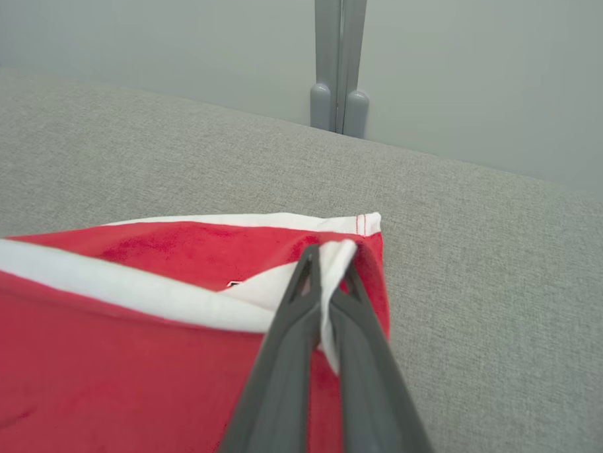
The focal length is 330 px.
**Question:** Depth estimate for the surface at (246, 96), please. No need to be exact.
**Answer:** 66 centimeters

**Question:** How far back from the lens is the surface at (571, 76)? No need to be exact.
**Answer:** 42 centimeters

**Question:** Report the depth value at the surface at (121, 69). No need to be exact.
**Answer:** 74 centimeters

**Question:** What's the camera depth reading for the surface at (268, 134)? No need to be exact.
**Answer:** 32 centimeters

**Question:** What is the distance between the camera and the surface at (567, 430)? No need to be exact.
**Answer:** 17 centimeters

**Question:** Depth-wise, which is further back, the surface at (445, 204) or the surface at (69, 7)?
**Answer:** the surface at (69, 7)

